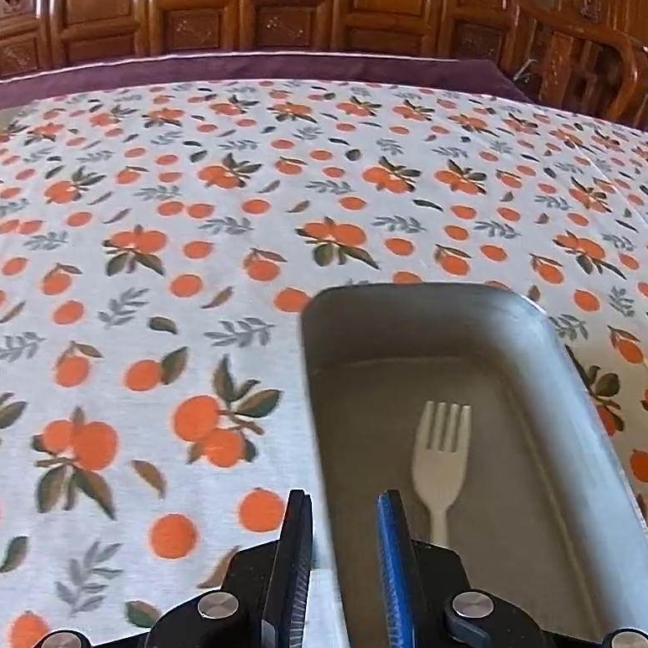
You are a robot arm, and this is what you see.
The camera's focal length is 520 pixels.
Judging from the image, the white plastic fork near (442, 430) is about six centimetres long.
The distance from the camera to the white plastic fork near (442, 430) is twenty-three centimetres.
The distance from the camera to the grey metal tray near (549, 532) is twenty-two centimetres.
